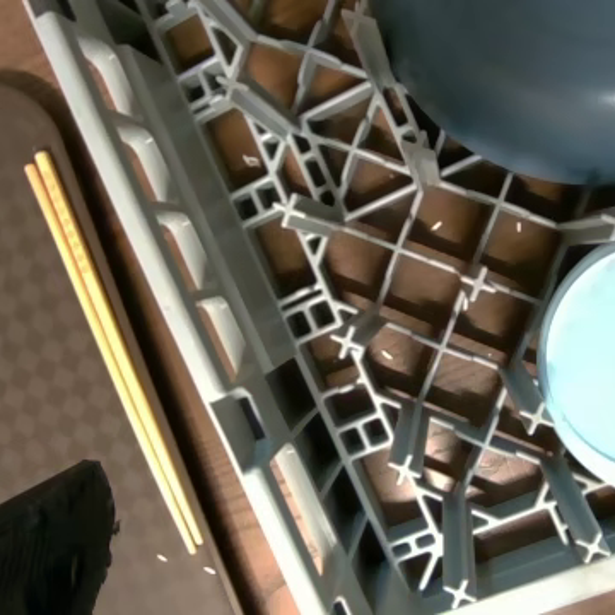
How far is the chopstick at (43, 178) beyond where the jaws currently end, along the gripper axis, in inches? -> ~9 in
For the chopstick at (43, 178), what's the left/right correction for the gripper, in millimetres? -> Left: 189 mm
